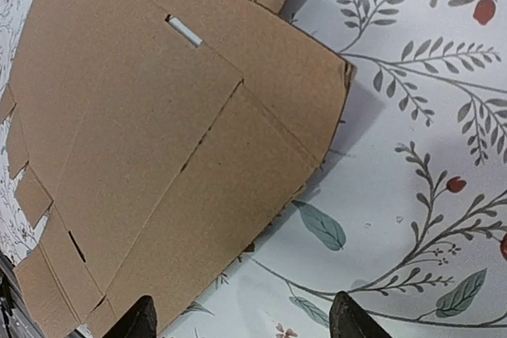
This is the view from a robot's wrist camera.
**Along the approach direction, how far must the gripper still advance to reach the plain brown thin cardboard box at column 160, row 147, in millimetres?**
I'd say 79 mm.

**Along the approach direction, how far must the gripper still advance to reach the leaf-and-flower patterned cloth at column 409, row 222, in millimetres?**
I'd say 13 mm.

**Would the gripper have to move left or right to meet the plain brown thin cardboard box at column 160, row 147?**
I'd say left.

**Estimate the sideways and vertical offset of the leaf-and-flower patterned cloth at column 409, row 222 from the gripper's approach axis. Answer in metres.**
Shift 0.057 m right and 0.025 m up.

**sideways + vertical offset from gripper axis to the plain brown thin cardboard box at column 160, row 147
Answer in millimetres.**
You'd move 40 mm left and 23 mm up.

